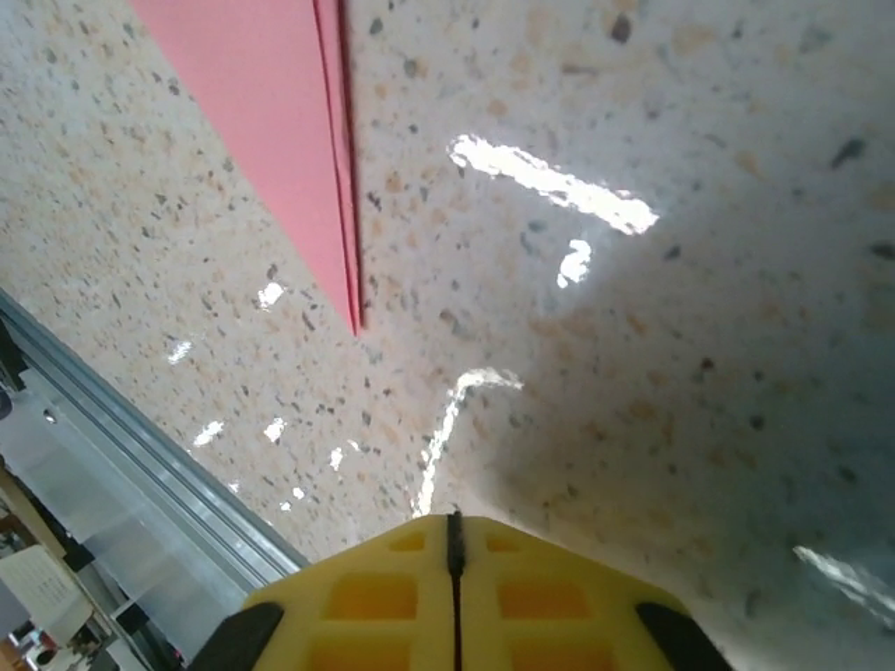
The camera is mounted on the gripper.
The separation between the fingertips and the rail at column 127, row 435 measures 21.2 centimeters.
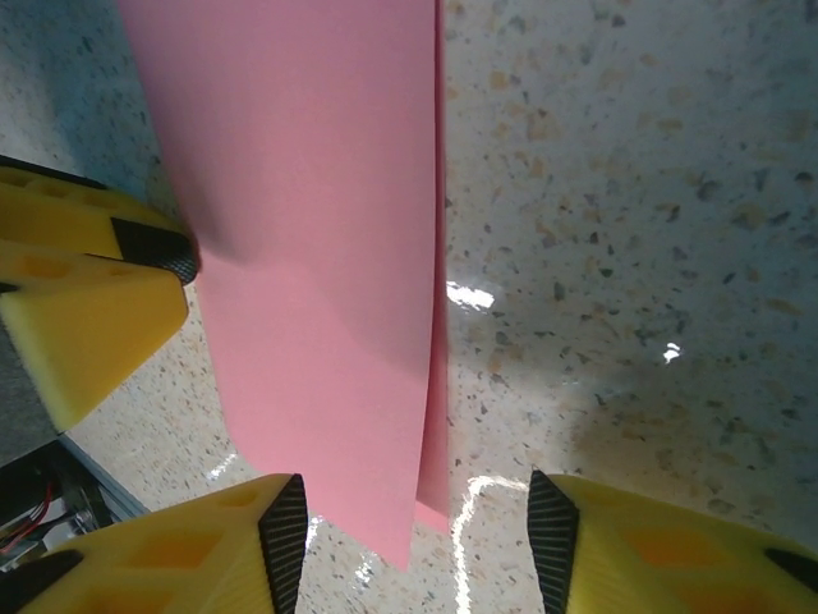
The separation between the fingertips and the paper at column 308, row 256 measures 6.2 centimeters.
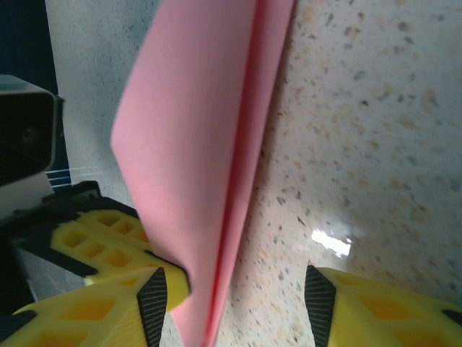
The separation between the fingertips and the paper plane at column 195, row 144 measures 4.9 centimeters.
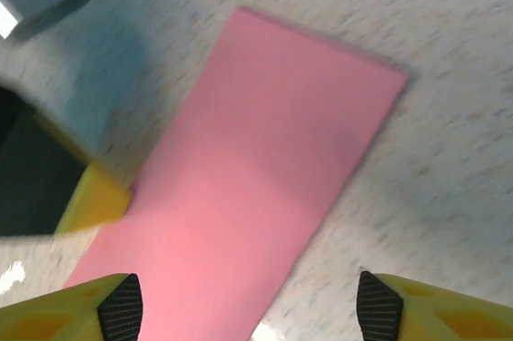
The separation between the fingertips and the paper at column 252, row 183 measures 9.4 centimeters.
